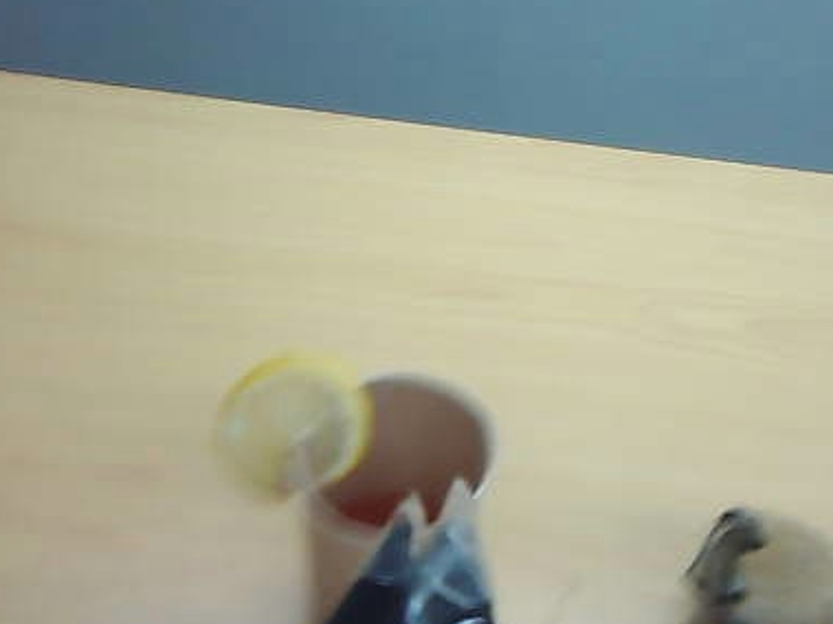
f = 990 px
In camera coordinates, the paper cup near (385, 482) has a depth of 40.3 cm.
To line the gripper up with the paper cup near (385, 482), it needs to move 4.6 cm left.
